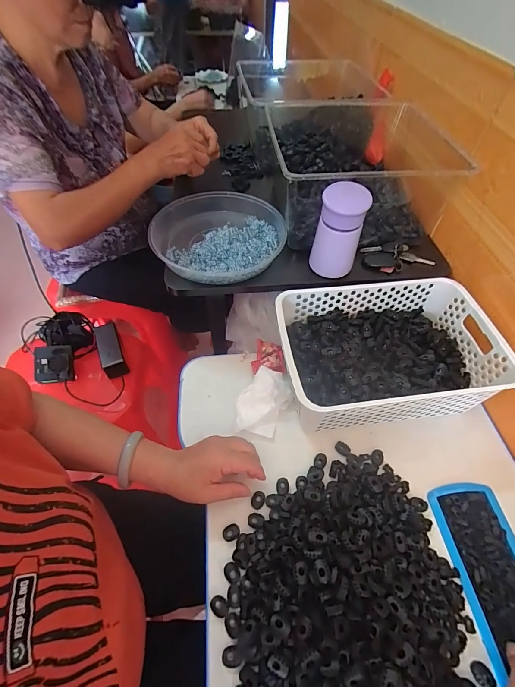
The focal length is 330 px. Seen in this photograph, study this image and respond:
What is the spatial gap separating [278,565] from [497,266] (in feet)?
1.767

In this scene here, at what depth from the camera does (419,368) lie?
1.636ft

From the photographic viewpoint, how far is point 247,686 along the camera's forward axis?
326 mm

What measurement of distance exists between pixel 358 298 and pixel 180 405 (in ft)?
1.136

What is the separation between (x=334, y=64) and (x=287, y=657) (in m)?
1.307

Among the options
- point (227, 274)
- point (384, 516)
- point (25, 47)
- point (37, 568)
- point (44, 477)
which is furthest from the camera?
point (25, 47)

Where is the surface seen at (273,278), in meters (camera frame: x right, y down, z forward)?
(0.027, -0.112, 0.563)

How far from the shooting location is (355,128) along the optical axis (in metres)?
0.760

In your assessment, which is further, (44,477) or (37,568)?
(44,477)

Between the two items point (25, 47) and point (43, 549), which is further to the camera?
point (25, 47)

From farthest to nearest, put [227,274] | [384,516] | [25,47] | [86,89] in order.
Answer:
[86,89] > [25,47] > [227,274] > [384,516]

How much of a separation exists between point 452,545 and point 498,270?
0.407 m

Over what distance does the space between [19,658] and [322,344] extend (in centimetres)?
44.3

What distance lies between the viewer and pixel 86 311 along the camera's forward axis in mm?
969

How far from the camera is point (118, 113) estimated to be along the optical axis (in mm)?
841

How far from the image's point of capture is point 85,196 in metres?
0.573

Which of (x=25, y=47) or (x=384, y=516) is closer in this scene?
(x=384, y=516)

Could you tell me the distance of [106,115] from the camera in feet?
2.617

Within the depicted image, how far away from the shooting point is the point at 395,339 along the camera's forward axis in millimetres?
552

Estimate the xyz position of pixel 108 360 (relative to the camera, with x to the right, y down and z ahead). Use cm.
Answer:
(-35.0, 4.1, 76.7)

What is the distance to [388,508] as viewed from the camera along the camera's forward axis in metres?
0.408

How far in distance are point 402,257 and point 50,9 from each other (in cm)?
77.9

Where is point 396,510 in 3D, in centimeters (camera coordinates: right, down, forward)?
(17.6, 21.1, 41.1)
